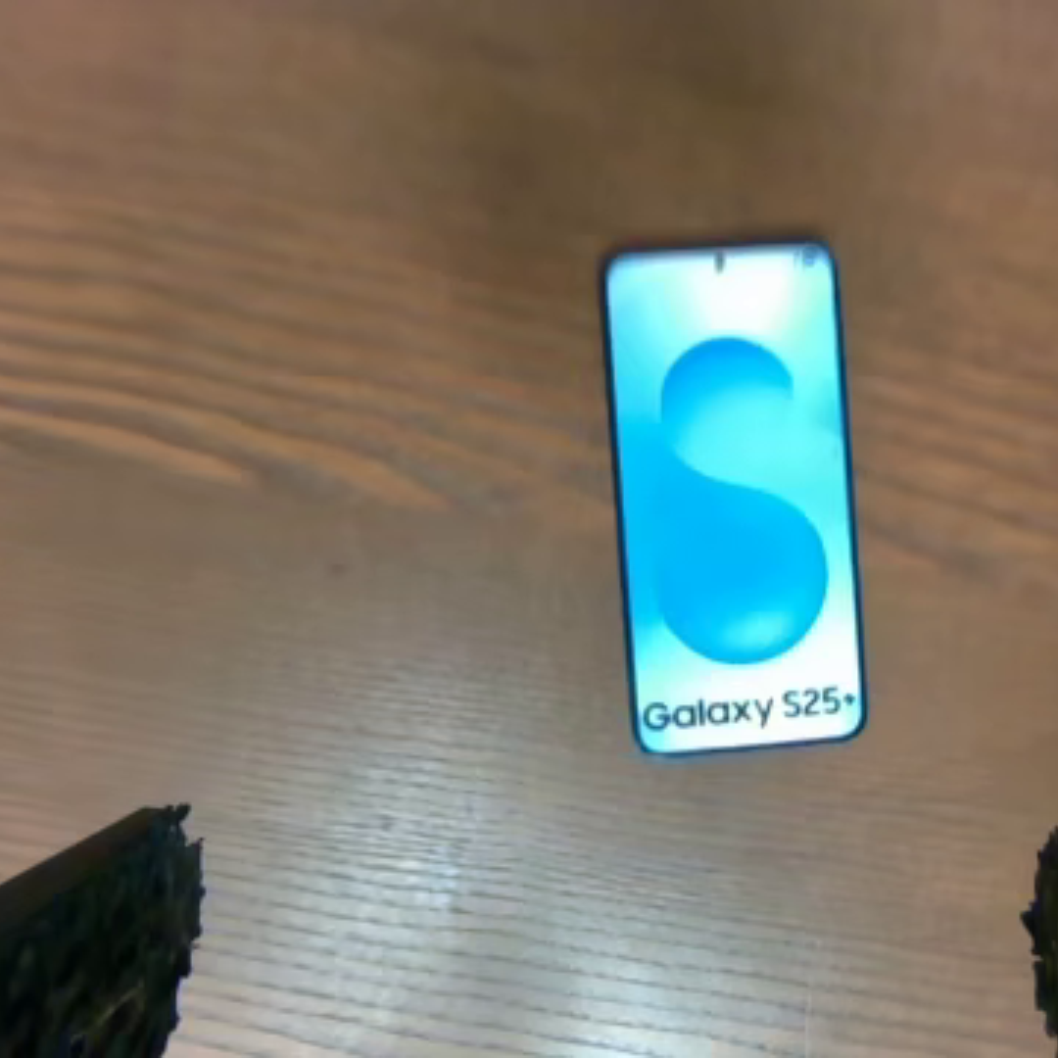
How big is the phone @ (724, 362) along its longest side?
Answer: approx. 157 millimetres
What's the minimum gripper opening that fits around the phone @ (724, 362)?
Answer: approx. 74 millimetres
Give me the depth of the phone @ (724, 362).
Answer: approx. 301 millimetres
